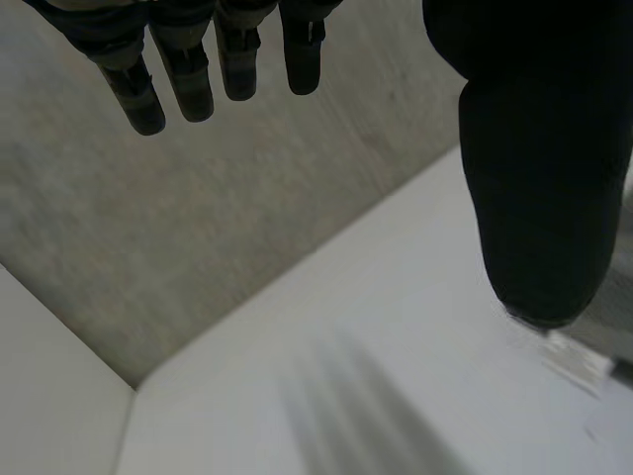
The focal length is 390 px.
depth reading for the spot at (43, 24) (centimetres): 52.5
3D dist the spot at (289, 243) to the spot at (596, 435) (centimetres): 52.7
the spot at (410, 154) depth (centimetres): 72.5
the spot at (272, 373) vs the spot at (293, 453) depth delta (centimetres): 12.1
